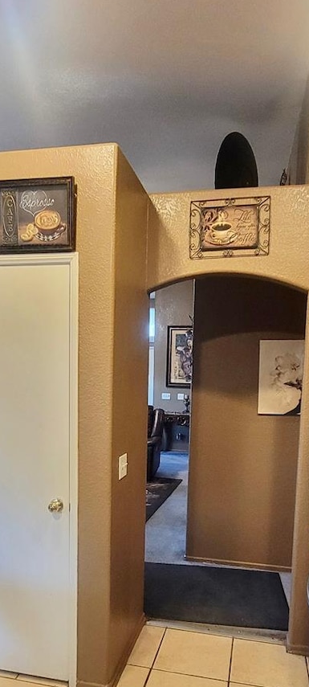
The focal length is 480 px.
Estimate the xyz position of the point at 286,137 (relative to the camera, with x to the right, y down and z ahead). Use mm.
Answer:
(939, -1414, 3650)

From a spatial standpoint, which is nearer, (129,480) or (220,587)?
(129,480)

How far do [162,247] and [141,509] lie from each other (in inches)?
61.6

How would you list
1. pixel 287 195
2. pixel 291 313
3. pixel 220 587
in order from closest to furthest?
pixel 287 195 < pixel 220 587 < pixel 291 313

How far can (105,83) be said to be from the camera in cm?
304

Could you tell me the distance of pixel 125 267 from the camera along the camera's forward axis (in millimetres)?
2477

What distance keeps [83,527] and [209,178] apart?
11.2 feet

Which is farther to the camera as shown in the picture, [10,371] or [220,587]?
[220,587]

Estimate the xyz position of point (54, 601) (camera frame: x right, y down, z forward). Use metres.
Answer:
(-0.52, 1.32, 2.27)

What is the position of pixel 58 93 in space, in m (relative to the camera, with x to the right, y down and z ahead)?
(-0.58, -1.47, 3.17)

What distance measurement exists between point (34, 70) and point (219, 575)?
141 inches

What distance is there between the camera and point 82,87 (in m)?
3.08

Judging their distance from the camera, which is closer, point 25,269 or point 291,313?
point 25,269

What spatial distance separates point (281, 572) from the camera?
3.62 metres

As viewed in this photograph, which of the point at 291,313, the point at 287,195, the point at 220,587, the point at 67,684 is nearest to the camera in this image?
the point at 67,684

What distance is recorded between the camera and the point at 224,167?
124 inches

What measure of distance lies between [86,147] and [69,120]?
4.15ft

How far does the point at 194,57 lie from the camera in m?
2.75

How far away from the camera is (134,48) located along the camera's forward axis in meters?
2.70

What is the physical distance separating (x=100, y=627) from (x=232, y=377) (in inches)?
90.1

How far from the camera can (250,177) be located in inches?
122

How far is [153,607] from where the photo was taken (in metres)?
3.03

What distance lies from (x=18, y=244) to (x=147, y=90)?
135cm
